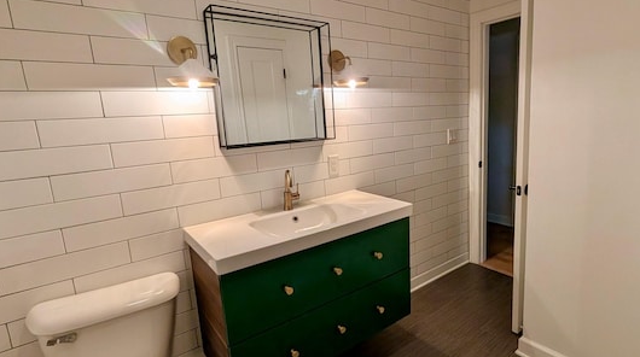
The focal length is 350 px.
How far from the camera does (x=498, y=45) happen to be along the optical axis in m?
3.93

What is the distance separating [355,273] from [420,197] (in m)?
1.17

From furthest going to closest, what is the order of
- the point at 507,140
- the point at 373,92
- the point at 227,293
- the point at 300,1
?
1. the point at 507,140
2. the point at 373,92
3. the point at 300,1
4. the point at 227,293

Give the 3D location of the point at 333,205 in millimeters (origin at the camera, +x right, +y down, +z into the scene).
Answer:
(84, 156, 1999)

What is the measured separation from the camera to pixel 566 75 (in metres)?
1.61

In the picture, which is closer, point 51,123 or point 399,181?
point 51,123

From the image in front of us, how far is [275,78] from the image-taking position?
192 centimetres

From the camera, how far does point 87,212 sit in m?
1.50

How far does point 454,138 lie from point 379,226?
1.46m

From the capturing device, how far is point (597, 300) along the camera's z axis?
161 cm

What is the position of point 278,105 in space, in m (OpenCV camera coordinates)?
(-0.22, -0.39, 1.94)

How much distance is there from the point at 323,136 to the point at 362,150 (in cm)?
36

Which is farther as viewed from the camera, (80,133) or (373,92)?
(373,92)

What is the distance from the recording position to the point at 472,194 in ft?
9.85

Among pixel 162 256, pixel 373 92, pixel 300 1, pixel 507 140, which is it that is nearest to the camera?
pixel 162 256

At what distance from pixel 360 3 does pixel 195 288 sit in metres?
1.90

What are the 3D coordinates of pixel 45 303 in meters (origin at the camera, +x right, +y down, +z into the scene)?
(-1.05, 0.48, 1.42)

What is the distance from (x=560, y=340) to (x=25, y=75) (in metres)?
2.70

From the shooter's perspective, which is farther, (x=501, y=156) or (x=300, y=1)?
(x=501, y=156)

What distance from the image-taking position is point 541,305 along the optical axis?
1856mm

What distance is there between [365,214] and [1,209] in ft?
4.73

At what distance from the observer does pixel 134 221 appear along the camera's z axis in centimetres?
160

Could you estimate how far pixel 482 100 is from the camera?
2846 millimetres
